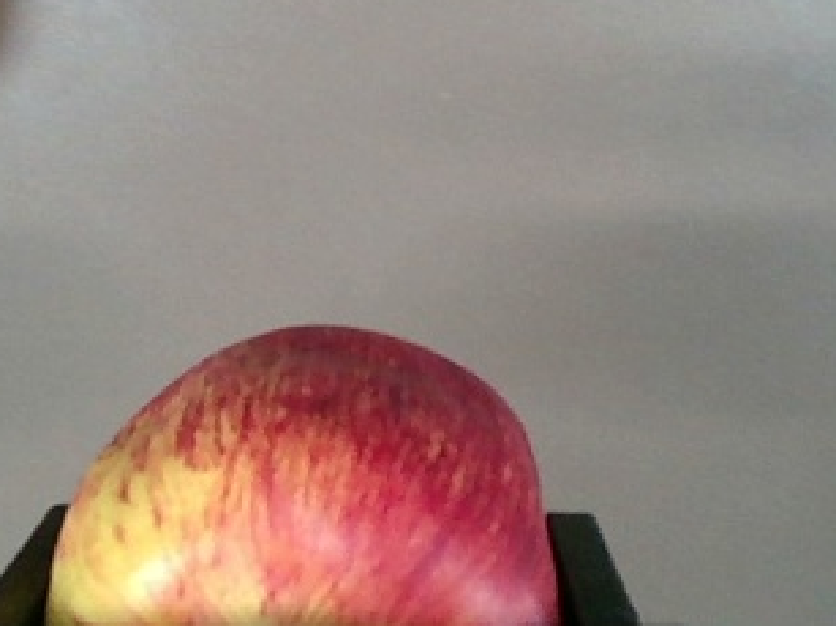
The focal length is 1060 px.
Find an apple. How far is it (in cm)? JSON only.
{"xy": [303, 608], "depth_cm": 11.5}
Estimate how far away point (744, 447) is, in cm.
38.4
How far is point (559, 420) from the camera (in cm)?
38.2
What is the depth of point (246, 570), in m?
0.115
